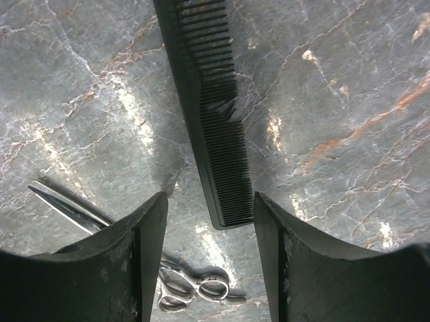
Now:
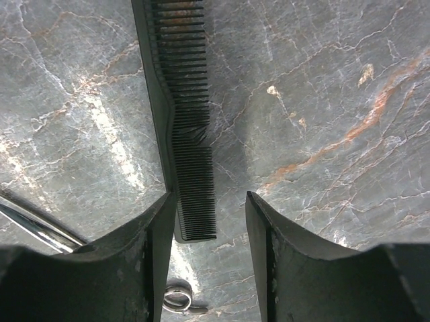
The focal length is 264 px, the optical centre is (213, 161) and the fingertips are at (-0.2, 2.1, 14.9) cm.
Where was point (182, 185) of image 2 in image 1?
[214, 167]
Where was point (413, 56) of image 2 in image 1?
out of view
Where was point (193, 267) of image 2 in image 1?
[229, 254]
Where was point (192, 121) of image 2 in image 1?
[219, 95]
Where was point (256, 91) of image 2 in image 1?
[290, 58]
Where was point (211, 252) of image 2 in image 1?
[248, 238]
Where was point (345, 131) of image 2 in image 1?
[395, 98]
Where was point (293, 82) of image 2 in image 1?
[333, 43]
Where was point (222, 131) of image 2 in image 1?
[253, 105]
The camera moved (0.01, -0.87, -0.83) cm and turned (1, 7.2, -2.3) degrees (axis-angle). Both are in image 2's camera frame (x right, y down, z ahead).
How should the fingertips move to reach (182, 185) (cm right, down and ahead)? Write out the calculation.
Same point in image 1: (214, 167)
Lens distortion: small
With the camera's turn undone = (214, 167) rotated by (-1, -7.2, 2.3) degrees = (180, 171)
Shift in y = 171 − 185 = -14 px
Pixels from centre = 171 − 161 = 10 px
Depth = (focal length × move down − pixels from centre × move ahead) / shift = (264 × (-0.87) − 10 × (-0.83)) / (-14) = (-229.68 − (-8.3)) / (-14) = -221.38 / (-14) = 15.8 cm
Right of the camera = (x − centre x) × depth / focal length = (182 − 213) × 15.8 / 264 = -1.9 cm
Down from the camera = (y − centre y) × depth / focal length = (185 − 161) × 15.8 / 264 = 1.4 cm
Offset = (right, down, depth) − fingertips = (-1.9, 1.4, 15.8) − (-0.2, 2.1, 14.9) = (-1.7, -0.7, 0.9) cm
Between the fingers? maybe
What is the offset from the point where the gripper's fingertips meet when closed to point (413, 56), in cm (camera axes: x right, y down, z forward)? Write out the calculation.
Same point in image 1: out of view, so can't triangulate
Depth ≈ 12.9 cm
Right of the camera = (x − centre x) × depth / focal length = (413 − 213) × 12.9 / 264 = 9.8 cm
Down from the camera = (y − centre y) × depth / focal length = (56 − 161) × 12.9 / 264 = -5.1 cm
Offset = (right, down, depth) − fingertips = (9.8, -5.1, 12.9) − (-0.2, 2.1, 14.9) = (10.0, -7.2, -2.0) cm
Between the fingers? no
